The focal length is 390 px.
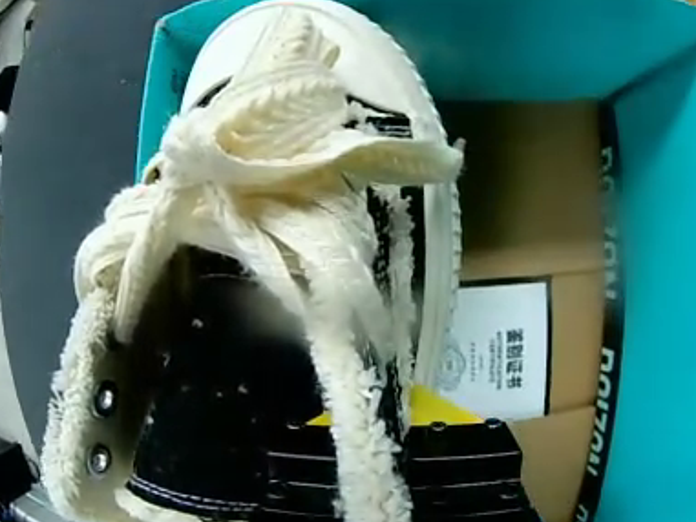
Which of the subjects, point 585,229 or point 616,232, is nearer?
point 616,232

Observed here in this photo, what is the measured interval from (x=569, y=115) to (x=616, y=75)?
0.200 ft

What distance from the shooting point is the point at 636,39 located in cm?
14.1

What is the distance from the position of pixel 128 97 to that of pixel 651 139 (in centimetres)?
43.9

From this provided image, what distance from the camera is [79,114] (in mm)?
321

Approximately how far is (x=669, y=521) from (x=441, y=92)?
34.2 cm

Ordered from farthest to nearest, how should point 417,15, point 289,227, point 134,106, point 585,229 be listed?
1. point 134,106
2. point 585,229
3. point 417,15
4. point 289,227

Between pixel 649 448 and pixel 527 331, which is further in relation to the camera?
pixel 527 331

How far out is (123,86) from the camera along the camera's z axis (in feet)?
1.022

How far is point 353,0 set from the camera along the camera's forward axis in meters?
0.141

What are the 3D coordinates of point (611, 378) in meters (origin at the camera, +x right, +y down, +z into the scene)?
(0.194, 0.092, 0.231)

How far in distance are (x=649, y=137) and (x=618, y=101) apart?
4.7cm

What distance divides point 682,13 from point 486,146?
0.566 feet

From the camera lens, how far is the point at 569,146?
0.822 feet

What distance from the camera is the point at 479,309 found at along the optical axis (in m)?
0.270

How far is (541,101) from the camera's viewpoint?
0.252 meters

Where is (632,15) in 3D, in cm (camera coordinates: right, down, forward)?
(13.7, -12.3, 12.2)

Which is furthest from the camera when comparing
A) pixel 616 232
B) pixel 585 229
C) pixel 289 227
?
pixel 585 229

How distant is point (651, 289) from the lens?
0.633ft

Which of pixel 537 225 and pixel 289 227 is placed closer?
pixel 289 227

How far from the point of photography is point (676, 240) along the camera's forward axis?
167 millimetres

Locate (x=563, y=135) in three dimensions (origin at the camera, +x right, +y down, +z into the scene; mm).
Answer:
(163, -96, 251)

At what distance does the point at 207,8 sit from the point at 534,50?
0.173m
